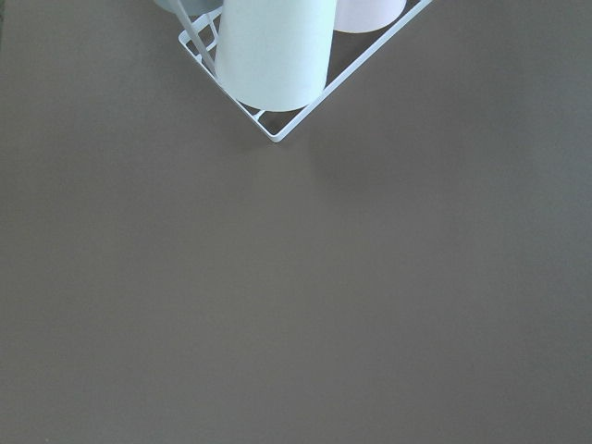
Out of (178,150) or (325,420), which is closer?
(325,420)

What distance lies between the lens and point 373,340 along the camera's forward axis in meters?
0.351

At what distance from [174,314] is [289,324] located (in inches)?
3.98

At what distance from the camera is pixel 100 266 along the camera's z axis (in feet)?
1.271

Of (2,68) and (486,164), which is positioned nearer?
(486,164)

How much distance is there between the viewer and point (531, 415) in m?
0.329

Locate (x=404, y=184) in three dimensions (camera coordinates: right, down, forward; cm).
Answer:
(9.3, -3.4, 37.0)

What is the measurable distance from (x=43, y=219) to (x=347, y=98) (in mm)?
302

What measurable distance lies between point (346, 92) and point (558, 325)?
0.260 meters

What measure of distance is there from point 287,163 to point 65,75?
0.242m

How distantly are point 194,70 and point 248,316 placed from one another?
0.236 meters

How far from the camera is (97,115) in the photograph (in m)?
0.413

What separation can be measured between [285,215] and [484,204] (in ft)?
0.550

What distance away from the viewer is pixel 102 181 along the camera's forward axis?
15.79 inches

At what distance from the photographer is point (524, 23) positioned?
382 mm

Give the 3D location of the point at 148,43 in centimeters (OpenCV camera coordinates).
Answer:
(-14.4, -17.7, 41.9)

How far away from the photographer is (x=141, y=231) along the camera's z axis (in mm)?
389

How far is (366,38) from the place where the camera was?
0.393 meters

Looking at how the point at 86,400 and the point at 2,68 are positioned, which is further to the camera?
the point at 2,68

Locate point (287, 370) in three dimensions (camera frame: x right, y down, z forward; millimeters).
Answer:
(-8, 120, 354)

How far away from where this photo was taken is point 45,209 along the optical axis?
1.322 feet
